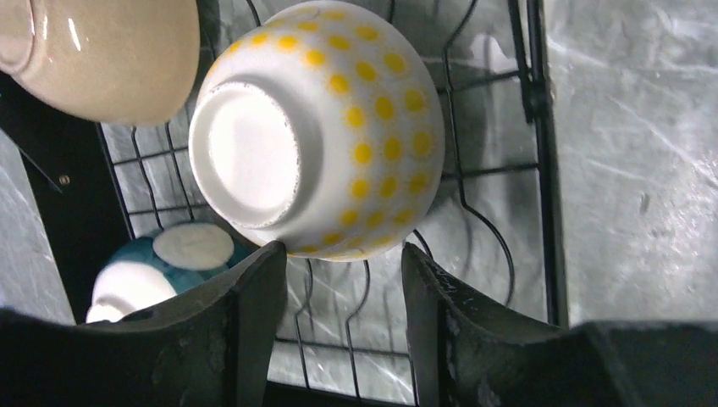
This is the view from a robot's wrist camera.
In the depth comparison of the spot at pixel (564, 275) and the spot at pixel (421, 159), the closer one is the spot at pixel (421, 159).
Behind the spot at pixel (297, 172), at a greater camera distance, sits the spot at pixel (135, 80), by 6.4cm.
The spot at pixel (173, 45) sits 17.9cm from the camera.
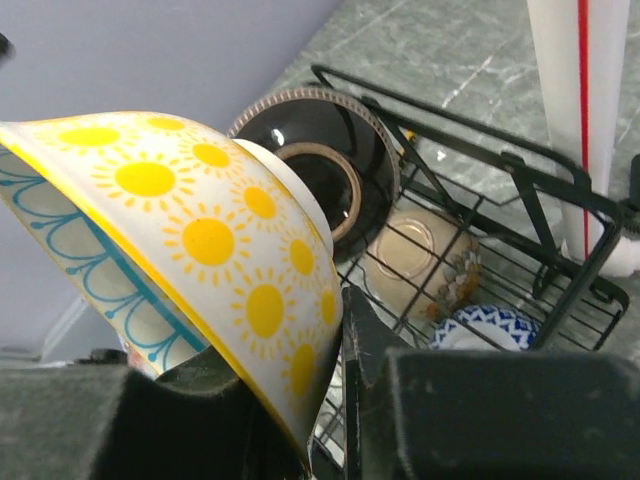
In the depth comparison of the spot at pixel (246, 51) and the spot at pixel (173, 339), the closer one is the spot at pixel (173, 339).
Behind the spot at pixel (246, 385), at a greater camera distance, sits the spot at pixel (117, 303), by 8.9cm.
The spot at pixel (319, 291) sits 10.2cm from the camera.
